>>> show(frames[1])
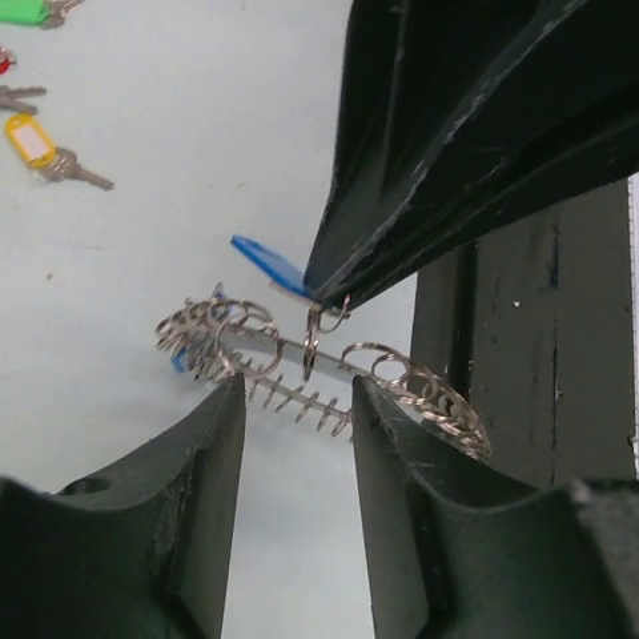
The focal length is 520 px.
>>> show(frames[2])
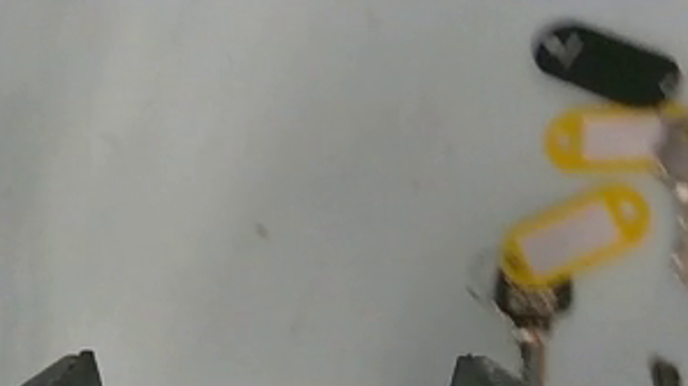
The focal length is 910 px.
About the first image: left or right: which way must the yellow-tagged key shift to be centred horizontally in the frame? right
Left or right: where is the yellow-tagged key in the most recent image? right
